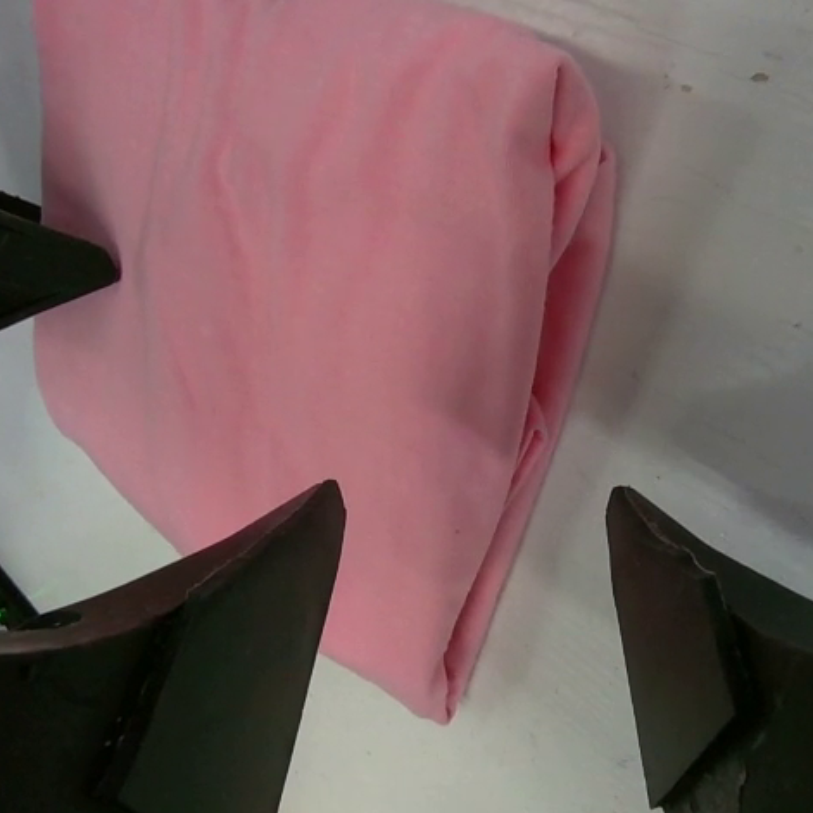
The pink cloth near (347, 197) lies to the gripper's left.
The approach-axis offset between the TCP and the pink cloth near (347, 197) is 7 cm.
